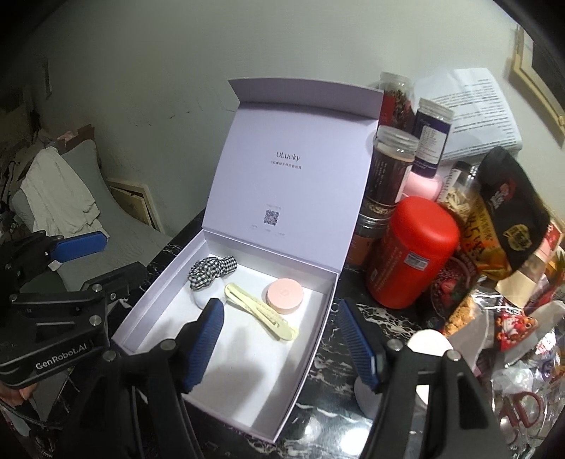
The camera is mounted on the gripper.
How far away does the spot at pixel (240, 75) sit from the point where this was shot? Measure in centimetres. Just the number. 36.1
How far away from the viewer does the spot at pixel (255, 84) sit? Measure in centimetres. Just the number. 25.3
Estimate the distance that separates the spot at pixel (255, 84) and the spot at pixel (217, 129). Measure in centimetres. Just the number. 25.6
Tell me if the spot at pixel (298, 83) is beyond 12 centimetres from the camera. Yes.
